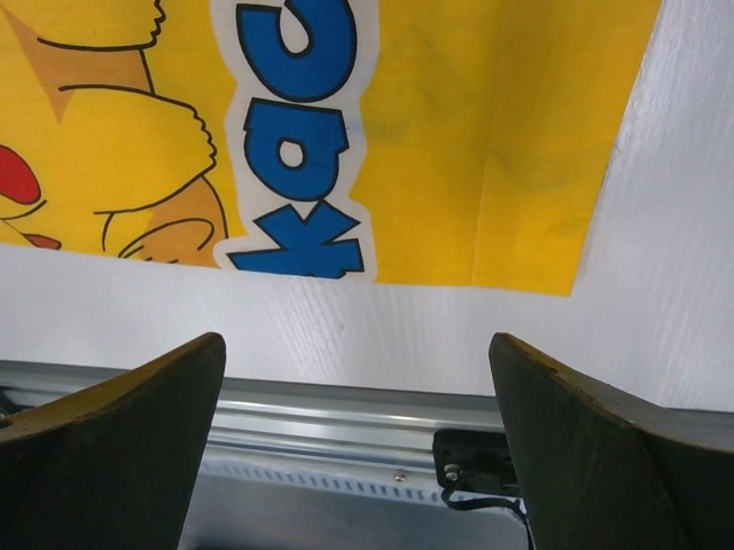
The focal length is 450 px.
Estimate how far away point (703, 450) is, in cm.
5.8
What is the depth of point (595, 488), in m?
0.083
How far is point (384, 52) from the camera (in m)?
0.155
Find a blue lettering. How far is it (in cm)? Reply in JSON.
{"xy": [310, 75], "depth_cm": 16.6}
